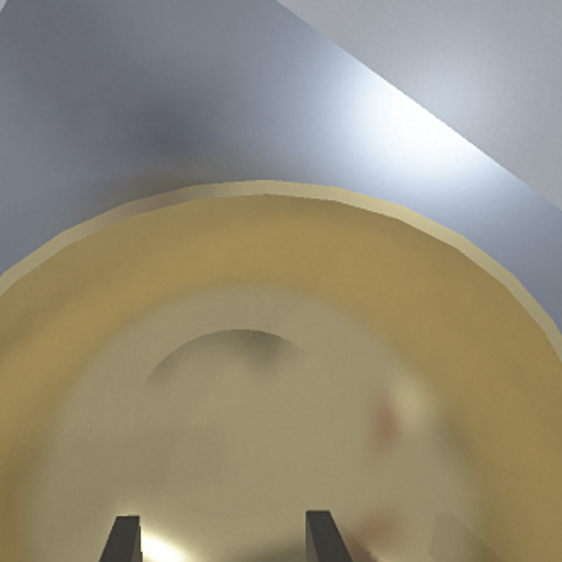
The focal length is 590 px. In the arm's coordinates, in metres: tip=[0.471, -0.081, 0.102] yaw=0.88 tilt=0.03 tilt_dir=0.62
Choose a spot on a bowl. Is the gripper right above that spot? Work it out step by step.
Bowl: pixel (248, 430)
Where the gripper would land: (215, 425)
Error right in the image ≈ 0.011 m
Error up in the image ≈ -0.002 m
Image right, in the arm's axes = (cos(yaw), sin(yaw)) = (cos(0.88), sin(0.88)) = (0.637, 0.771)
Image up, in the arm's axes = (-sin(yaw), cos(yaw)) = (-0.771, 0.637)
Move = error right * image right + error up * image up = 0.011 * (0.637, 0.771) + (-0.002) * (-0.771, 0.637) = (0.009, 0.007) m
Target = tip + move = (0.471, -0.081) + (0.009, 0.007) = (0.480, -0.074) m
Distance to move = sqrt(0.009^2 + 0.007^2) = 0.011 m
Lined up (within 0.02 m)? 0.011 < 0.02, so yes
